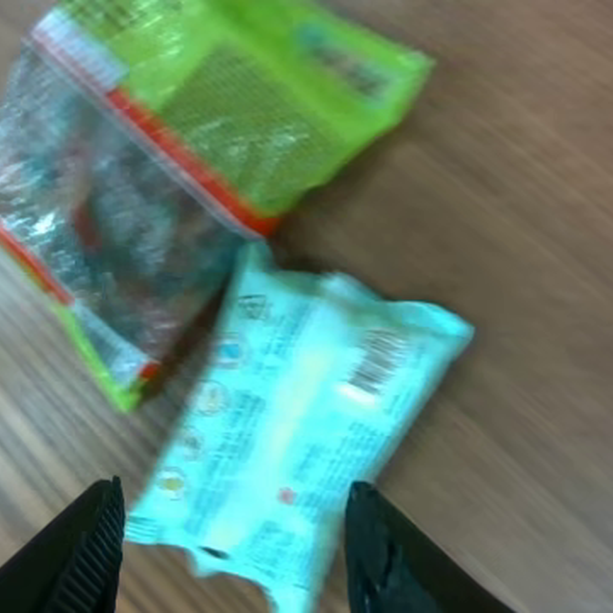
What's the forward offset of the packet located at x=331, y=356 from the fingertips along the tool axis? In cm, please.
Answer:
around 9.3 cm
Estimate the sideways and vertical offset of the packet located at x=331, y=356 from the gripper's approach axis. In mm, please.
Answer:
right: 33 mm, down: 23 mm
